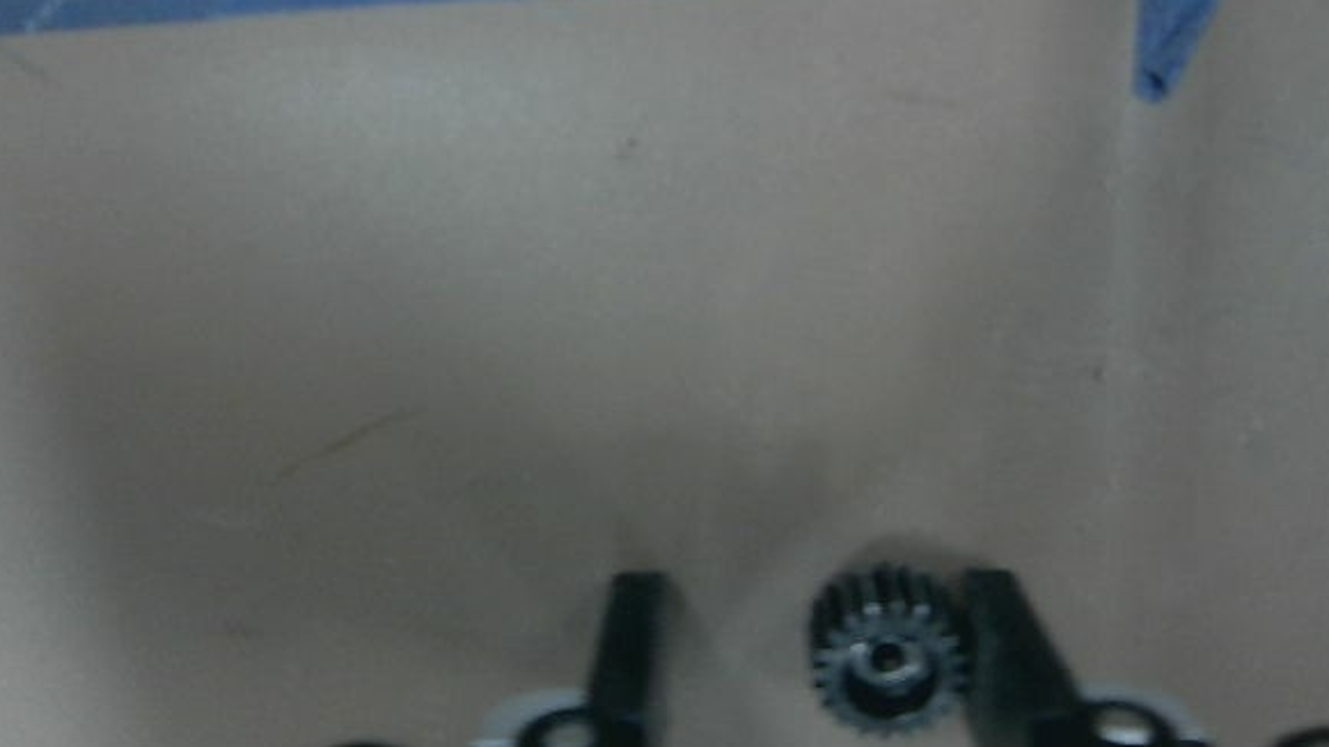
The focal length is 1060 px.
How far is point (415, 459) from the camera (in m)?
0.146
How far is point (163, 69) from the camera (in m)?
0.133
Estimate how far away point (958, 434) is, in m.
0.146
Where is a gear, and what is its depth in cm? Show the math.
Position in the image: (887, 647)
Endpoints: (866, 573), (905, 729)
Size in the image = √((905 − 866)² + (729 − 573)²) = 161 px
Physical size ≈ 2.1 cm
Distance = focal length × physical size ÷ size in the image = 1060 × 2.1 ÷ 161 = 13.8 cm
